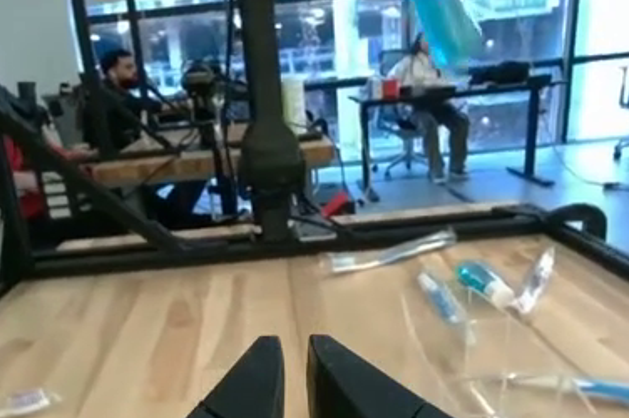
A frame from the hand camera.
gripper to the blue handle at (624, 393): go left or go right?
right

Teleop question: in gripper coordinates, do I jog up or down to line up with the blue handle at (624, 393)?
down

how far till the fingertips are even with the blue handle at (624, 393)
233 mm

